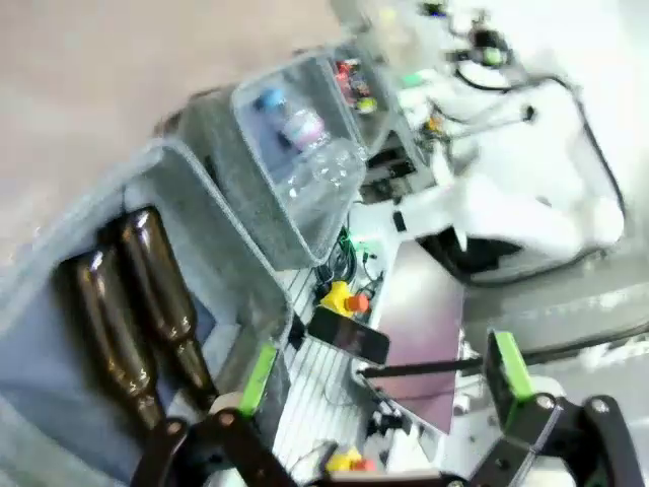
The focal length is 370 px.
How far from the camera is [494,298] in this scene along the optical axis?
10.910 feet

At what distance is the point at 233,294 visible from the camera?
1.303 ft

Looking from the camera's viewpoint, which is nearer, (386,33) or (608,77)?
(386,33)

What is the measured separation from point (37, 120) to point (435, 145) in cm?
234.0

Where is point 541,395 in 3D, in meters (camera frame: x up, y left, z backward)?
(-0.043, -0.064, -0.090)

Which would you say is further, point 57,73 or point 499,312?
point 499,312

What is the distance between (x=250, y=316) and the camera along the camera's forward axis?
402 mm

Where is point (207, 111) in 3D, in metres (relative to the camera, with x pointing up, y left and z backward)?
(0.138, 0.117, -0.338)

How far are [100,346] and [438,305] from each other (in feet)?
3.526

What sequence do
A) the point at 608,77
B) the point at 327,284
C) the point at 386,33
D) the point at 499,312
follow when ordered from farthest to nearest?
1. the point at 499,312
2. the point at 608,77
3. the point at 386,33
4. the point at 327,284

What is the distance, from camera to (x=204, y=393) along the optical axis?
32.1cm

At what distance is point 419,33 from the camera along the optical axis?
101.54 inches

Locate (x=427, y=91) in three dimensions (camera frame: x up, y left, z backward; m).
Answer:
(0.890, -0.583, -1.904)

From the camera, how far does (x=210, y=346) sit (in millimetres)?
368

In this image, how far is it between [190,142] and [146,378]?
0.785 feet

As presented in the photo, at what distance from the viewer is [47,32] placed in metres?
0.247

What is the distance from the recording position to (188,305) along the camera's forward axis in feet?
1.021

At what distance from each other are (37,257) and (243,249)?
0.200m

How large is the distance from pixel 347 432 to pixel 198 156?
697 millimetres

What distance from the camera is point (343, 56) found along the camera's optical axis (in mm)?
797

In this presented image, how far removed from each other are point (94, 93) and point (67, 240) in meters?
0.161

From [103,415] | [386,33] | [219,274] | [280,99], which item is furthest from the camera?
[386,33]
